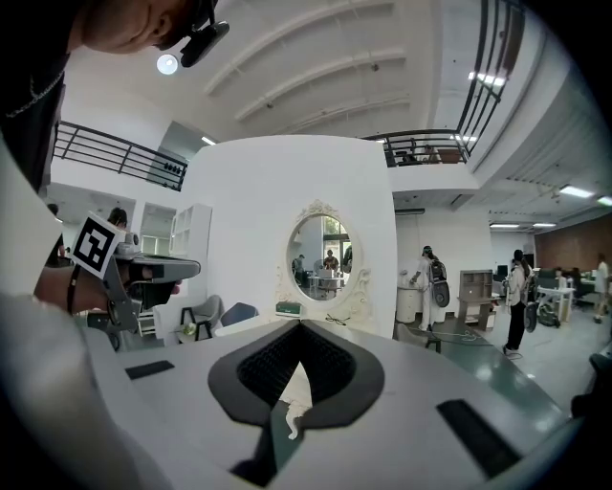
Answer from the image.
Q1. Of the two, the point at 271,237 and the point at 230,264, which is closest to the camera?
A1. point at 271,237

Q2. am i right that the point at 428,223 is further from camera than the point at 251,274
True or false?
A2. True.

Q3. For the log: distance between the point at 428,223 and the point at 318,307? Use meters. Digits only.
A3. 3.41

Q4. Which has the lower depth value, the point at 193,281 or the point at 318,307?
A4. point at 318,307

